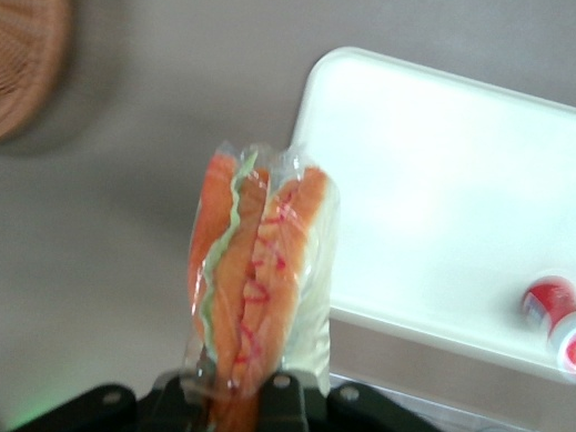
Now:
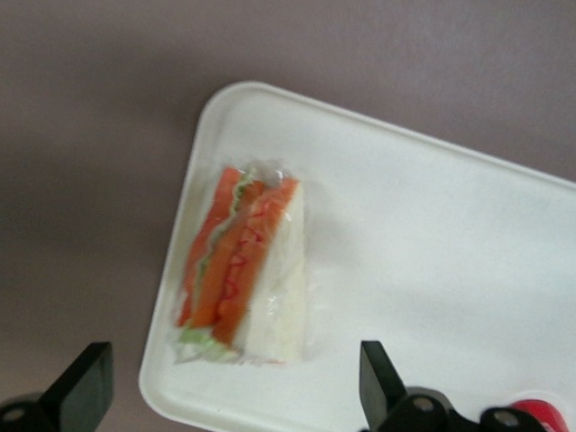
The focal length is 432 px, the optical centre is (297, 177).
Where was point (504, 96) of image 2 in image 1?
[521, 49]
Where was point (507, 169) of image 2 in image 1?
[525, 102]
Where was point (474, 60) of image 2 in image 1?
[499, 26]
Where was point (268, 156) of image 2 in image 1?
[356, 100]
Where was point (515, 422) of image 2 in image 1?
on the gripper
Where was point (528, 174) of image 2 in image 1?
[541, 105]
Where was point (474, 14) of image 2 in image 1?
out of view
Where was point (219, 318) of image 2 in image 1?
moved
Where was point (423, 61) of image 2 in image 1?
[463, 28]
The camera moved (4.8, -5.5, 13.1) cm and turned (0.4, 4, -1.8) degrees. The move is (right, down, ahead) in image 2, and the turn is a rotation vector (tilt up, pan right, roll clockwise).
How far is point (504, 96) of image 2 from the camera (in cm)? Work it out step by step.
Same point in image 1: (521, 49)
Lens distortion: small
With the camera's turn undone = (521, 49) rotated by (-0.4, -4, 1.8) degrees = (487, 63)
Shift in y = 63 − 96 = -33 px
Pixels from centre = 63 − 177 = -114 px
Depth = (focal length × move down − pixels from centre × move ahead) ÷ shift = (432 × (-5.5) − (-114) × 13.1) ÷ (-33) = (-2376 − (-1493.4)) ÷ (-33) = -882.6 ÷ (-33) = 26.7 cm
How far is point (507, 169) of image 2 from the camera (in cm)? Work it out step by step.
Same point in image 1: (525, 102)
Lens distortion: small
With the camera's turn undone = (525, 102) rotated by (-0.4, -4, 1.8) degrees = (490, 114)
Shift in y = 114 − 169 = -55 px
Pixels from centre = 114 − 177 = -63 px
Depth = (focal length × move down − pixels from centre × move ahead) ÷ shift = (432 × (-5.5) − (-63) × 13.1) ÷ (-55) = (-2376 − (-825.3)) ÷ (-55) = -1550.7 ÷ (-55) = 28.2 cm
